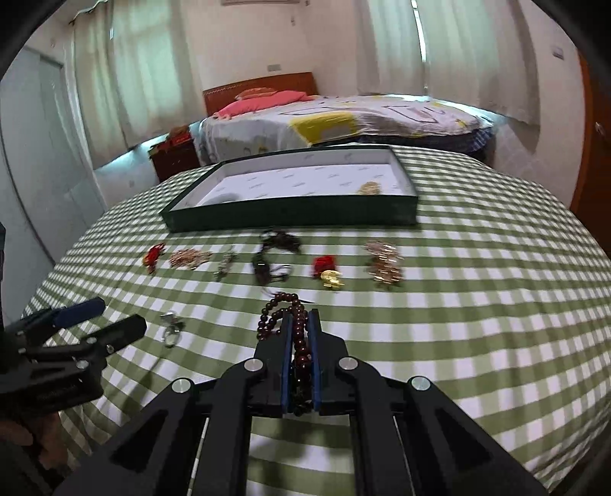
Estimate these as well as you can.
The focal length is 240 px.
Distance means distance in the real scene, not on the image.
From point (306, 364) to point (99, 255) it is 435 mm.
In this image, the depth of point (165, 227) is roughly 325 mm.
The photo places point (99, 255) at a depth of 314 mm.
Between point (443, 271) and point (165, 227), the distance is 373 mm.
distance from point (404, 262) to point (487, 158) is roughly 1683 mm
